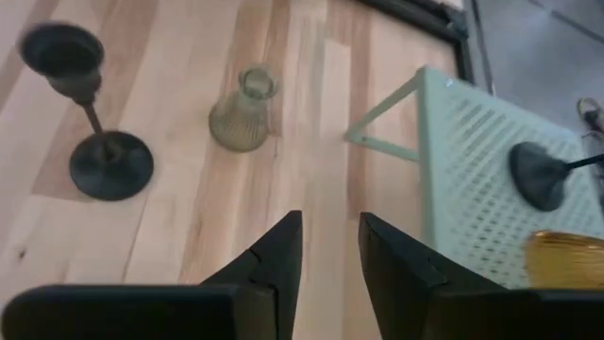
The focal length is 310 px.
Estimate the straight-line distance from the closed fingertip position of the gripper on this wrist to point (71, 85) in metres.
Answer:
0.148

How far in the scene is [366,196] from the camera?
39.6 cm

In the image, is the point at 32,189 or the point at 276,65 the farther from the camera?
the point at 276,65

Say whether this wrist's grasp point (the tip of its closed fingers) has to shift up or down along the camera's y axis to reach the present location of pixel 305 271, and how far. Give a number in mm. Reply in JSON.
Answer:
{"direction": "down", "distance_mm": 89}

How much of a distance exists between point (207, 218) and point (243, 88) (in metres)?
0.134

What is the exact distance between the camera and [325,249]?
0.349m

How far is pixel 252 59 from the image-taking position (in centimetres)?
39.6

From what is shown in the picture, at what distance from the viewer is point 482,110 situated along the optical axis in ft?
0.971

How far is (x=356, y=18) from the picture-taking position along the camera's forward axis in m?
0.507

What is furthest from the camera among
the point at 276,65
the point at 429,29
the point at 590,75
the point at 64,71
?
the point at 590,75

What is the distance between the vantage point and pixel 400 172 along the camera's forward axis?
43.3 centimetres

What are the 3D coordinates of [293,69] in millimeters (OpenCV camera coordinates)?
(-13, -139, 418)

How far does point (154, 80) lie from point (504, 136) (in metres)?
0.368

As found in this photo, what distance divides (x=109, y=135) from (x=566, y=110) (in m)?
3.382

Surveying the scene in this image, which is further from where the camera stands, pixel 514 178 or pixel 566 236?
pixel 514 178

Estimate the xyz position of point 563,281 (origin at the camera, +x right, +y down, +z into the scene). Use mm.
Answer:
(192, 81, 224)

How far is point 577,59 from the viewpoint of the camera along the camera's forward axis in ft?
9.986

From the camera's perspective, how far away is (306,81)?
42.0cm

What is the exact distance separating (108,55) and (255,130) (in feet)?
0.573

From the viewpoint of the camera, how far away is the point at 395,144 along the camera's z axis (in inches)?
17.59

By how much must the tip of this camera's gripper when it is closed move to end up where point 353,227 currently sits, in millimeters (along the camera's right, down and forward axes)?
(50, 49, 264)

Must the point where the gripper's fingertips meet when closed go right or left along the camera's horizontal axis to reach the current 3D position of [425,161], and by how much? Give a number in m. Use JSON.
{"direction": "right", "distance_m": 0.088}

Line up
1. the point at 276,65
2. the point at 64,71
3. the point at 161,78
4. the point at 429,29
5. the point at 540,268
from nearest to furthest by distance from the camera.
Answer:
1. the point at 64,71
2. the point at 540,268
3. the point at 161,78
4. the point at 276,65
5. the point at 429,29

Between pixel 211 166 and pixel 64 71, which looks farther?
pixel 211 166

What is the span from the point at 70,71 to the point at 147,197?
0.552 ft

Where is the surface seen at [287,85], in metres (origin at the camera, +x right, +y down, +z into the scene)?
(-0.021, -0.114, 0.405)

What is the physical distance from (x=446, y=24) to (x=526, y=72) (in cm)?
262.2
